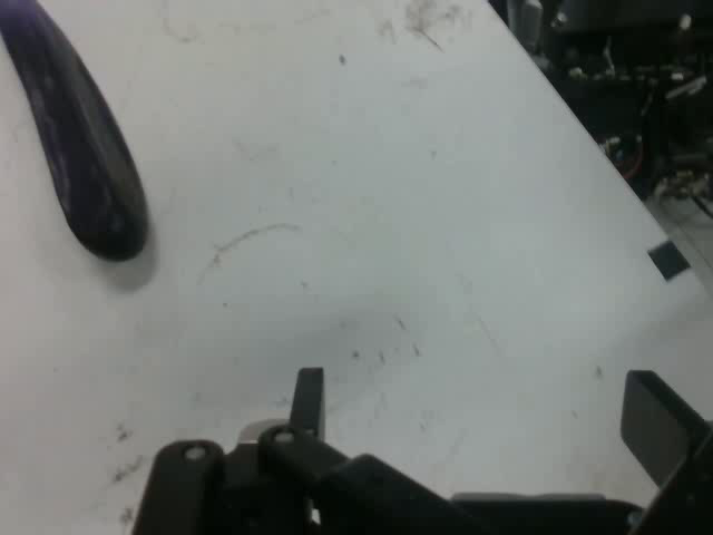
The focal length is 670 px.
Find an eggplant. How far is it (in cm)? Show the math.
Location: (84, 167)
Endpoints: (40, 139), (111, 112)
Size in the image = √((111 - 40)² + (139 - 112)²) = 76 px
Real size ≈ 4.2 cm
Depth = focal length × real size / size in the image = 670 × 4.2 / 76 = 37.0 cm
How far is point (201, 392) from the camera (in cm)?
37.9
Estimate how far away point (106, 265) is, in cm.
38.9
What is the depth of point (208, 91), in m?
0.398
